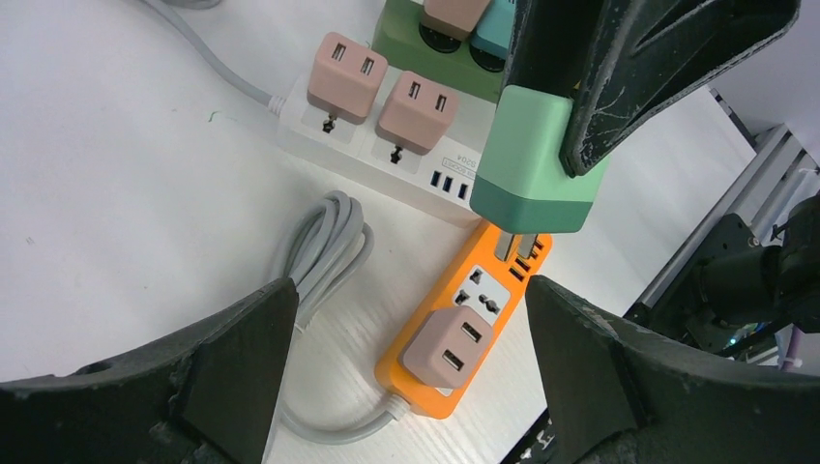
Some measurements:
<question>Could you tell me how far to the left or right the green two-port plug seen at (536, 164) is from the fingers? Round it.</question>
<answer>Right by 4 cm</answer>
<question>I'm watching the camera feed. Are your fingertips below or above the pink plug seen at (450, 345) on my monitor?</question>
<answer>Above</answer>
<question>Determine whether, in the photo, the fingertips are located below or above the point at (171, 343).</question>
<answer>Above</answer>
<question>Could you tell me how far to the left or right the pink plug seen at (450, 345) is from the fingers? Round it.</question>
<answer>Right by 2 cm</answer>
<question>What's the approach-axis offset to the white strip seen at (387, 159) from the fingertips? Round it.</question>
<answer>Approx. 14 cm</answer>
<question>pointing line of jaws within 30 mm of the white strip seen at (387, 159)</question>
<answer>No</answer>
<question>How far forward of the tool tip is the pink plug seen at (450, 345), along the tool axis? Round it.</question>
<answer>Approx. 1 cm</answer>
